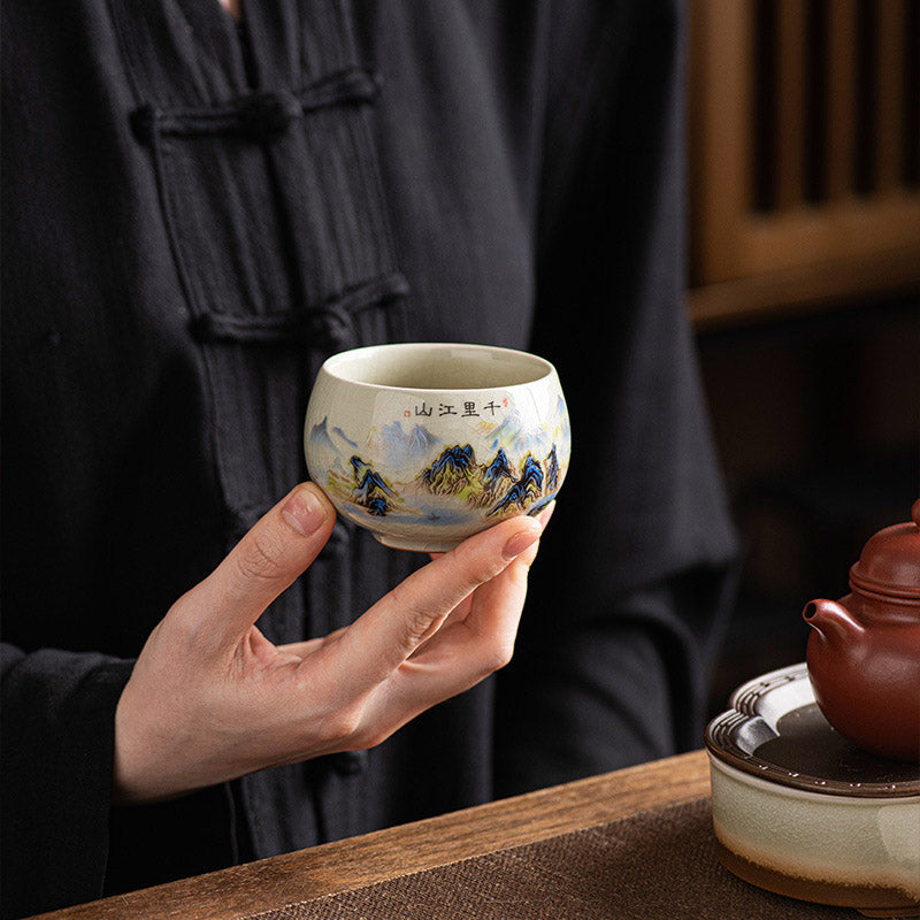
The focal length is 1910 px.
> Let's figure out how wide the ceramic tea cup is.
7.6 cm
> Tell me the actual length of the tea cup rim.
7.1 cm
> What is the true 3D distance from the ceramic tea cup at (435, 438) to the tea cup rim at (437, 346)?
7.3 cm
